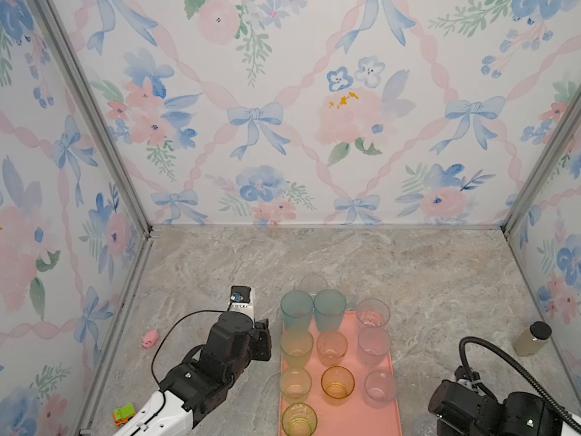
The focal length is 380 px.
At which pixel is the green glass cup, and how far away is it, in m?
(299, 421), 0.846 m
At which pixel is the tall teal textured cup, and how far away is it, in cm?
(295, 306), 91.8 cm
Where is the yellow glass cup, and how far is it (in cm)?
(338, 383), 89.4 cm
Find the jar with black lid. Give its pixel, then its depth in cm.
(541, 330), 89.4 cm
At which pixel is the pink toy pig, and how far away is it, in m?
(148, 340), 0.956 m
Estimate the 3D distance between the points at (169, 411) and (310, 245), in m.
0.76
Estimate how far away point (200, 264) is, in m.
1.15
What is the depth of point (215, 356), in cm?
59.2
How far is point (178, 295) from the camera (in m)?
1.07
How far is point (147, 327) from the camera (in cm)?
100.7
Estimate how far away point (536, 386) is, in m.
0.51
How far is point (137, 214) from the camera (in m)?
1.21
